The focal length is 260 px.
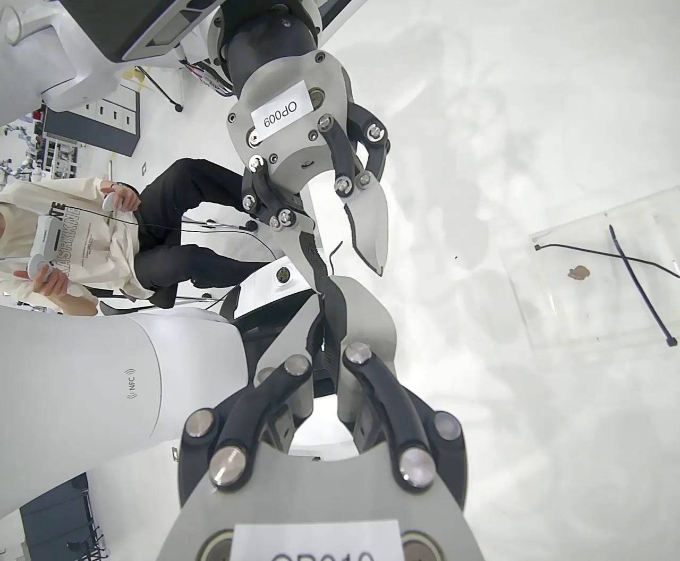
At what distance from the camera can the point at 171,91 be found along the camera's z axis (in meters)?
2.16

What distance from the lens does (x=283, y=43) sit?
12.6 cm

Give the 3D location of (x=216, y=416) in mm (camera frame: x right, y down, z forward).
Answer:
(-32, 36, 72)

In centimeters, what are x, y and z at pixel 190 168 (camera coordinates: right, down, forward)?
(-49.0, -42.2, 85.4)

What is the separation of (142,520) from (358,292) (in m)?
3.52

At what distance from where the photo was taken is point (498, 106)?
8.93 inches

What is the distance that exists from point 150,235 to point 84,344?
0.85m

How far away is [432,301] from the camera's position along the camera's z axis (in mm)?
272

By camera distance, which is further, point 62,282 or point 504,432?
point 62,282

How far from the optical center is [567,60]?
0.19m

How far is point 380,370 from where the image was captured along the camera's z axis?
77 mm

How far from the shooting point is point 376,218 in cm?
14.2

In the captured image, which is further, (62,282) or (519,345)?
(62,282)

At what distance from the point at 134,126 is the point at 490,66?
3.56 meters

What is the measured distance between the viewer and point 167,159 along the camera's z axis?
215.4 centimetres

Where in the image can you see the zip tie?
(334,249)

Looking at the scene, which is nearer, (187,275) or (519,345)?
(519,345)

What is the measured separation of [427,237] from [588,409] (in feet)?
0.66
